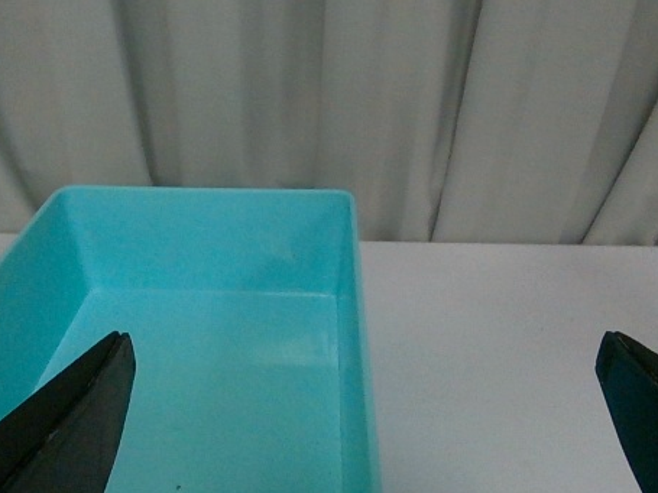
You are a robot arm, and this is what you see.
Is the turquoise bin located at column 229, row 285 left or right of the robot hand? left
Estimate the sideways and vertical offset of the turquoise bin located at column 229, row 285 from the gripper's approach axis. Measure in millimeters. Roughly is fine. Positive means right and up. -74, -234
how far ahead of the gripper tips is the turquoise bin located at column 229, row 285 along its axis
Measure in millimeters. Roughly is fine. 327
